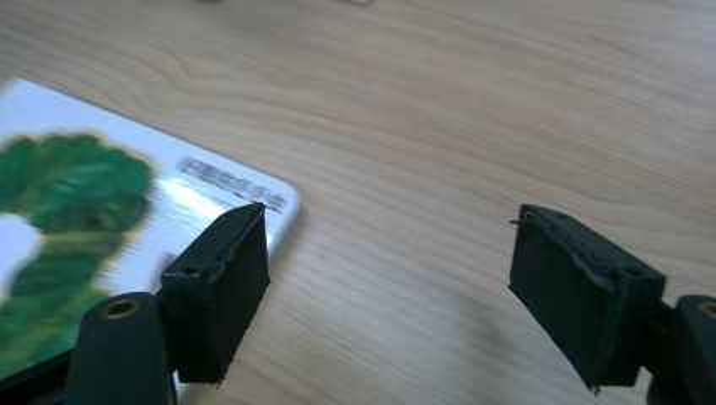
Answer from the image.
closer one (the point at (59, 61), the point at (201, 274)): the point at (201, 274)
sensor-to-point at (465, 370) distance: 12 centimetres
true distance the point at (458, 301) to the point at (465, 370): 2 centimetres
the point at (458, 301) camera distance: 13 centimetres
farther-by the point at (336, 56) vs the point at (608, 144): 5 centimetres
